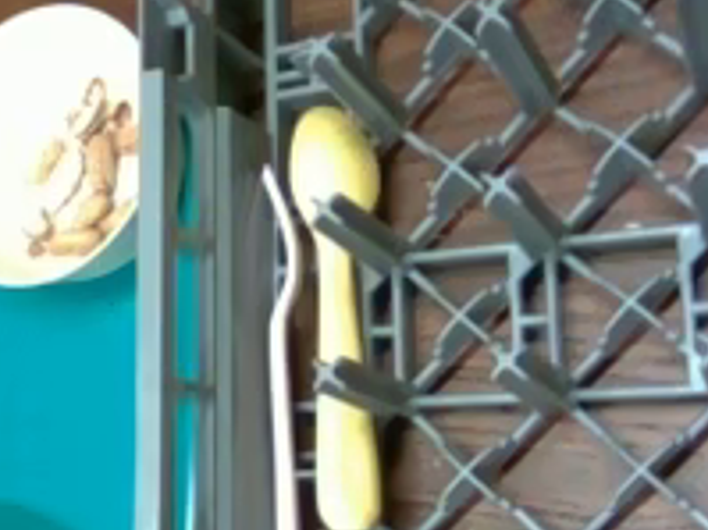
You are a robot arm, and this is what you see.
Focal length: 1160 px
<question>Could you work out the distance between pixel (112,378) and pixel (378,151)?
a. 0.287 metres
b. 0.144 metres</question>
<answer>b.</answer>
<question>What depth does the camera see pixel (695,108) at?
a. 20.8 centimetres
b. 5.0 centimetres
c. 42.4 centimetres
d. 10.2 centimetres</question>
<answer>c.</answer>
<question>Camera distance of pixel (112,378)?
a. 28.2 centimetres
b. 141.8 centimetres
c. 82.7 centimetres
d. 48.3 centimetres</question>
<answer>d.</answer>
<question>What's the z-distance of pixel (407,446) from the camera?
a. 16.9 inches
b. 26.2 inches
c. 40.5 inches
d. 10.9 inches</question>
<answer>a.</answer>
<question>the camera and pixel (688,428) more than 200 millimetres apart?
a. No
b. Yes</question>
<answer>b.</answer>
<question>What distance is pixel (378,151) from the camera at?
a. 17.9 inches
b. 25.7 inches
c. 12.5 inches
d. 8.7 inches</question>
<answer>a.</answer>
